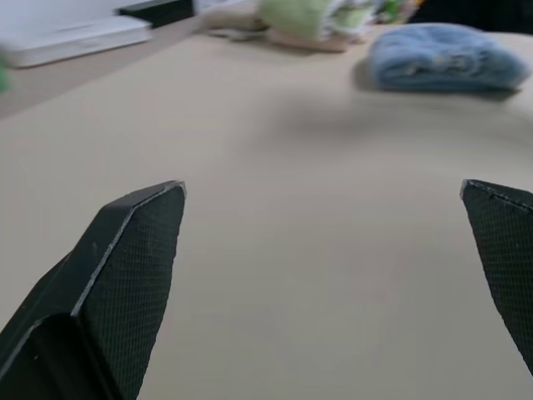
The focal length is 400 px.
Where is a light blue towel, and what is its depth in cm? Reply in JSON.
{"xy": [418, 56], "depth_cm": 40.5}
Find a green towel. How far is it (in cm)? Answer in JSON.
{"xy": [305, 7], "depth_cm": 53.2}
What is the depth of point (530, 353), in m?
0.073
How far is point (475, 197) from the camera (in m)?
0.096
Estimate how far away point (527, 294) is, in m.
0.073
